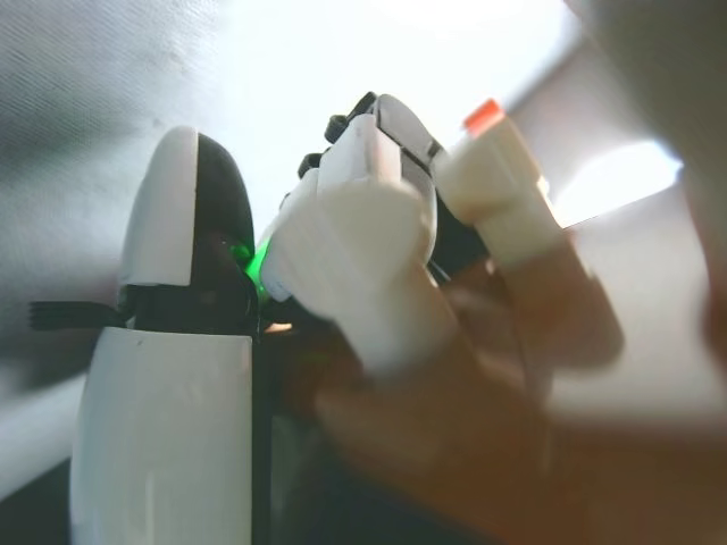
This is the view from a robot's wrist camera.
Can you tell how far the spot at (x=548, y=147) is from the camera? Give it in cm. 40.9 centimetres
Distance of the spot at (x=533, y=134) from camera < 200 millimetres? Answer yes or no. no
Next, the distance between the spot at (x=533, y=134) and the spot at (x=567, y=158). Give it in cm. 4.5 centimetres
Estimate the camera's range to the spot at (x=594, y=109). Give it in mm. 361 millimetres
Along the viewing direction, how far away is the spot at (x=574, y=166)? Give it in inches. 16.1 inches
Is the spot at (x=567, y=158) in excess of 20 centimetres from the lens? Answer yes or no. yes
